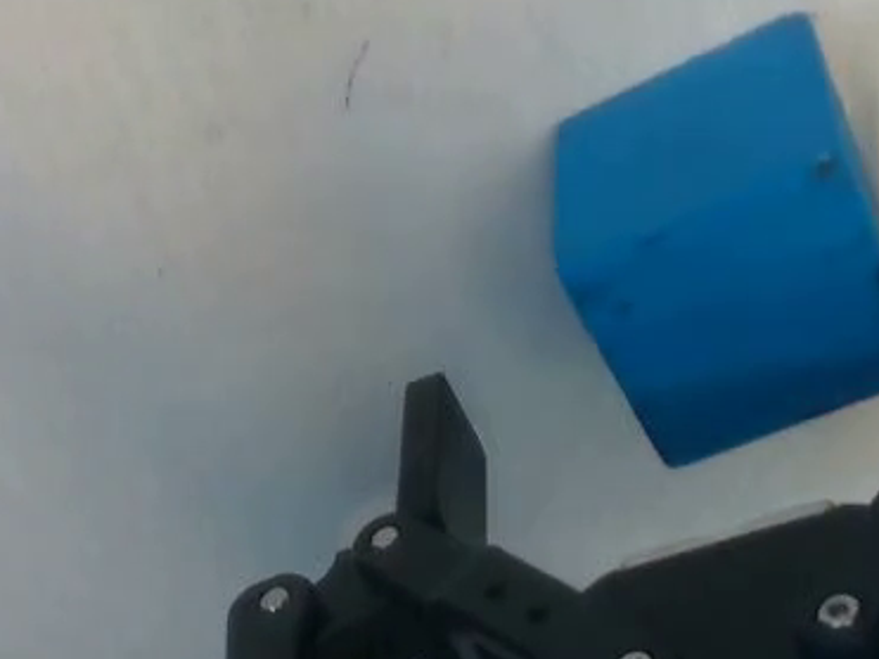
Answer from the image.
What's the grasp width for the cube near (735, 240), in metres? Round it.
0.05 m
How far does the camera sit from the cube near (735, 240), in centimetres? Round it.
23 cm
